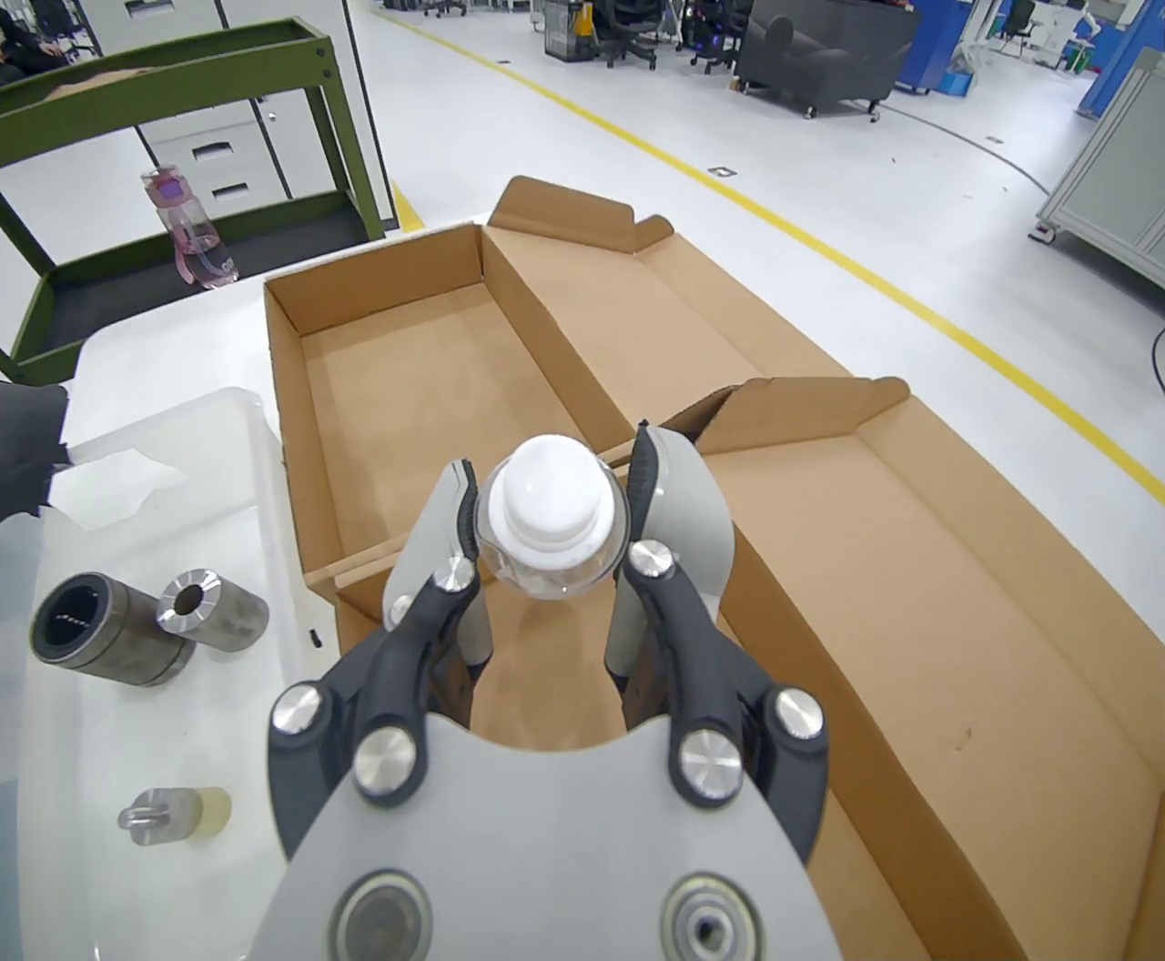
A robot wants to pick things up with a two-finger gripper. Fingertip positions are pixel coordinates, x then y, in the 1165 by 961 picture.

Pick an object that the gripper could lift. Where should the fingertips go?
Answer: [[207, 657], [234, 576]]

